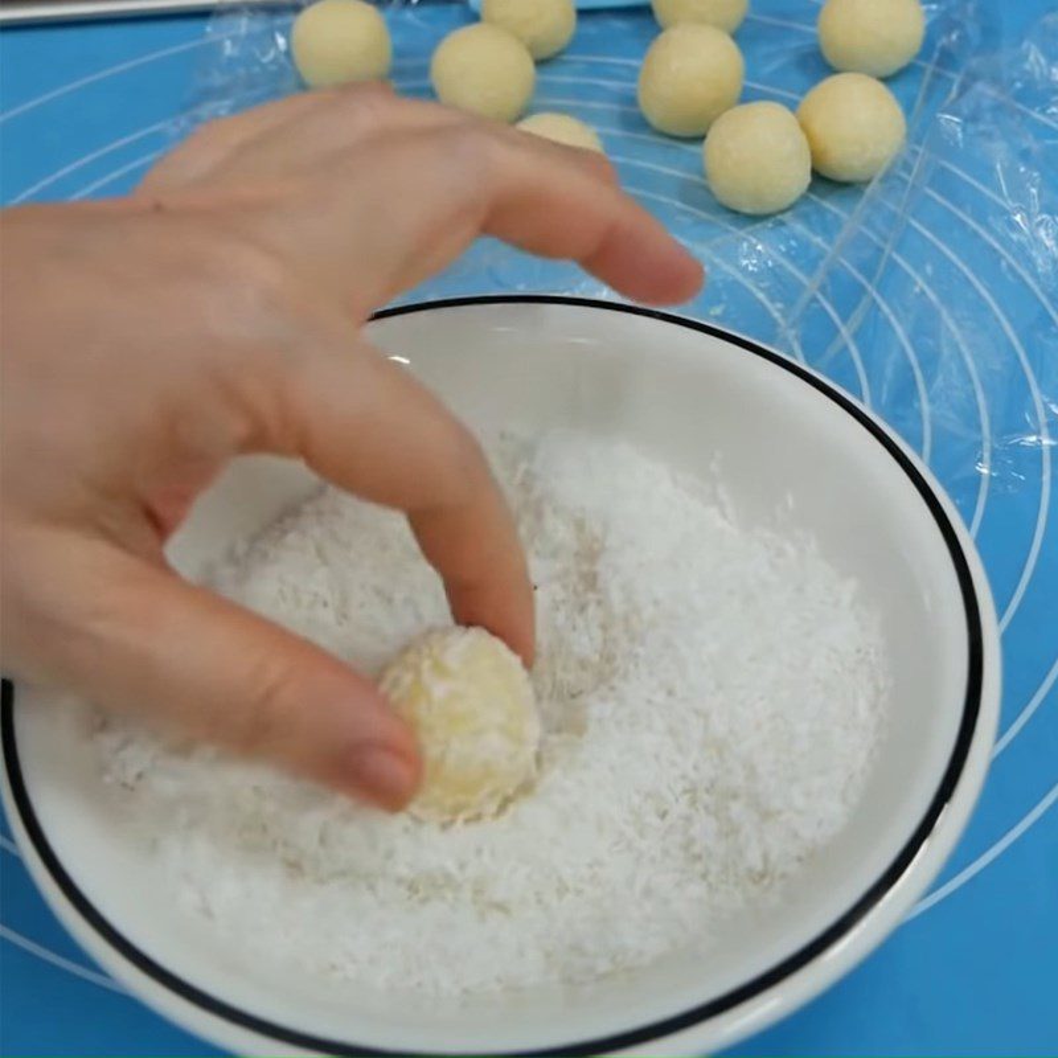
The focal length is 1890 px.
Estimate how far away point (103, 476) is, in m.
0.27
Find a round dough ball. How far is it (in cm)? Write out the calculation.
Pixel: (466, 721)
Edge pixels: (447, 628), (484, 815)
Size in pixels = √((484 − 447)² + (815 − 628)²) = 191 px
True size ≈ 3.1 cm
Distance from the camera = focal length × true size / size in pixels = 1890 × 3.1 / 191 = 30.7 cm
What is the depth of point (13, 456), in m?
0.26
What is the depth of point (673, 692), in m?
0.32
